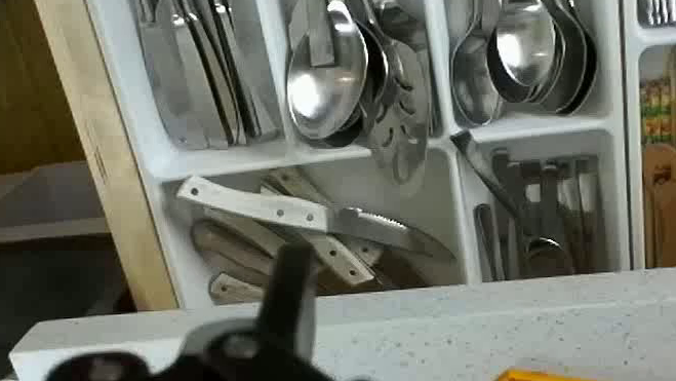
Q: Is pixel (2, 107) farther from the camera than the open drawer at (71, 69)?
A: Yes.
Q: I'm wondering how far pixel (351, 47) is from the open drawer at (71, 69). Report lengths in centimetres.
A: 19.3
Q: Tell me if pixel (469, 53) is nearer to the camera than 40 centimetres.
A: No.
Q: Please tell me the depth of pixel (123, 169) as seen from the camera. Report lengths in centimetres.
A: 57.5
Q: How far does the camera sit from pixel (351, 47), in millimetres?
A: 538
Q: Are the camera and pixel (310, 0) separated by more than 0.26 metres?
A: Yes.
